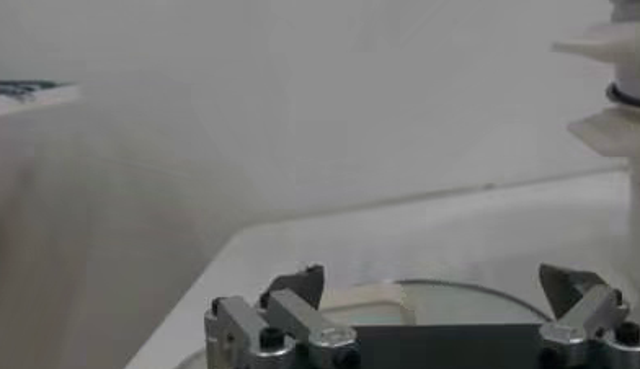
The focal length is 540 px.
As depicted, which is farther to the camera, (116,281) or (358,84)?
(116,281)

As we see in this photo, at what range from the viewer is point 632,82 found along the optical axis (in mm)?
304

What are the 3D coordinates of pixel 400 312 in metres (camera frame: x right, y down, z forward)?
(0.046, 0.072, 0.304)

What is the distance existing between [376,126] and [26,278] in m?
0.515

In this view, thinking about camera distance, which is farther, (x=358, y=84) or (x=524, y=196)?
(x=358, y=84)

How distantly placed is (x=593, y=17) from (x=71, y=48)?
64.0 centimetres

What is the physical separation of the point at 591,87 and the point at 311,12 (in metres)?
0.358

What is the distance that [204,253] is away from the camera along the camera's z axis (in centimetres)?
75.0

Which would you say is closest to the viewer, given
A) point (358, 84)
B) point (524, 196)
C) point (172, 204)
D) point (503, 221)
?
point (503, 221)

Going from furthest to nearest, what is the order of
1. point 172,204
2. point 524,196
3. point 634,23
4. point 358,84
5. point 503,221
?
1. point 172,204
2. point 358,84
3. point 524,196
4. point 503,221
5. point 634,23

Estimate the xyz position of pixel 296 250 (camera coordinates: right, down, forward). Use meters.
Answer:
(-0.023, 0.071, 0.599)

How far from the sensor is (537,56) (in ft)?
2.022

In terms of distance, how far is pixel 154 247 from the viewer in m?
0.758

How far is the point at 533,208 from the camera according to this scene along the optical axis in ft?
1.886

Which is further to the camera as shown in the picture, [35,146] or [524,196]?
[35,146]

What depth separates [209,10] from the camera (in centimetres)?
66.1

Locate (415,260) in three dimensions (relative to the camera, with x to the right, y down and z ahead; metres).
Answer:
(0.093, 0.073, 0.513)

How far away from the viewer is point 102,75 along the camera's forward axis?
0.703m

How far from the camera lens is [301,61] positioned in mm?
662

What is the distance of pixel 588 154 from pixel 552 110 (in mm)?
75

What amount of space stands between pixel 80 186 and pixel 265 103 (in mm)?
268

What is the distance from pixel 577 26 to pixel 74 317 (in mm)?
766

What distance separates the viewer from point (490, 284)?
0.436 m
